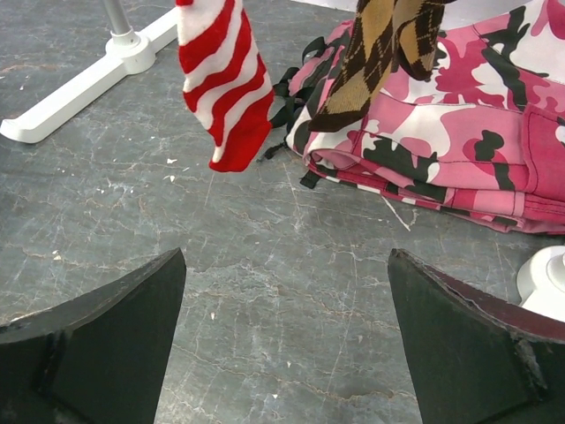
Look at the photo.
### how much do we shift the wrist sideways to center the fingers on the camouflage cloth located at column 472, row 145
right: 17.0 centimeters

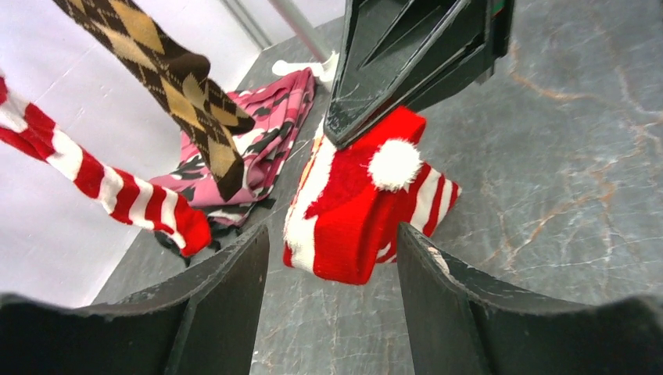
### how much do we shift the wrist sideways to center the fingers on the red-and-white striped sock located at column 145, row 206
left: 13.3 centimeters

